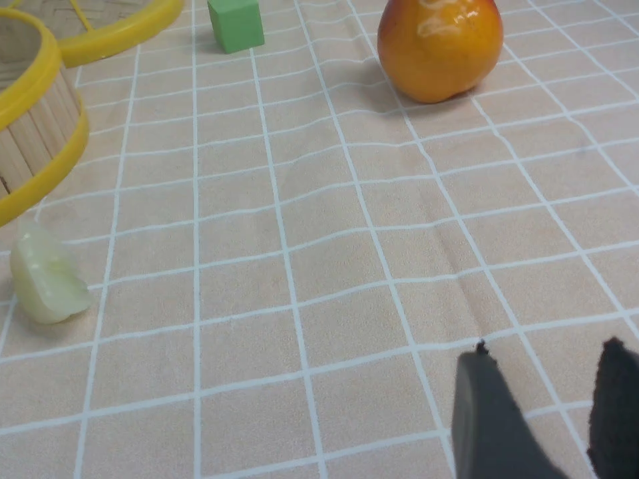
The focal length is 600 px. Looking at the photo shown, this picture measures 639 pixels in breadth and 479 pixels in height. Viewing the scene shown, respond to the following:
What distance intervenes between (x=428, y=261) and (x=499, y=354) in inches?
2.45

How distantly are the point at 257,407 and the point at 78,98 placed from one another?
28.5 centimetres

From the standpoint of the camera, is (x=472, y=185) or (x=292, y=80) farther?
(x=292, y=80)

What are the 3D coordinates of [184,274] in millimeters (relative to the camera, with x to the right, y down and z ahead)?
(-71, 18, 316)

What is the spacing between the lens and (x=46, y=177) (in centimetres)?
37.8

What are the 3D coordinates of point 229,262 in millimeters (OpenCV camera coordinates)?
(-48, 12, 320)

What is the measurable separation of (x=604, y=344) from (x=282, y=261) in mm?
154

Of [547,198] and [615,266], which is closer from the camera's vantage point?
[615,266]

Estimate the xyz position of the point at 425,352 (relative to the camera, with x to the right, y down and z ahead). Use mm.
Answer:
(46, 49, 264)

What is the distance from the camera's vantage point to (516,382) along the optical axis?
250mm

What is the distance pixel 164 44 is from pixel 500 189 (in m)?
0.334

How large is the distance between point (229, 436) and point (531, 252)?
17.0cm

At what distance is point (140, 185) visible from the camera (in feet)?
1.243

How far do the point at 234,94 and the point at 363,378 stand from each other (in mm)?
272

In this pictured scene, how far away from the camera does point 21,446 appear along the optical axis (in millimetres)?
251

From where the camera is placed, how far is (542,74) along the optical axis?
1.398ft

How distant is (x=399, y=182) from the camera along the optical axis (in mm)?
354

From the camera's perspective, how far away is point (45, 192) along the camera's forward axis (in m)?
0.379

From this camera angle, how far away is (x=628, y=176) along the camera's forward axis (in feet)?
1.106

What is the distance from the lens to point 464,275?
0.968 feet

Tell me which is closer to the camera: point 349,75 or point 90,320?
point 90,320

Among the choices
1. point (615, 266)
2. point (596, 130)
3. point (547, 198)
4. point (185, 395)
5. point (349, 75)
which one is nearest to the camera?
point (185, 395)

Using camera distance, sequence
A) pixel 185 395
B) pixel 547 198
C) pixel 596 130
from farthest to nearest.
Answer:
1. pixel 596 130
2. pixel 547 198
3. pixel 185 395
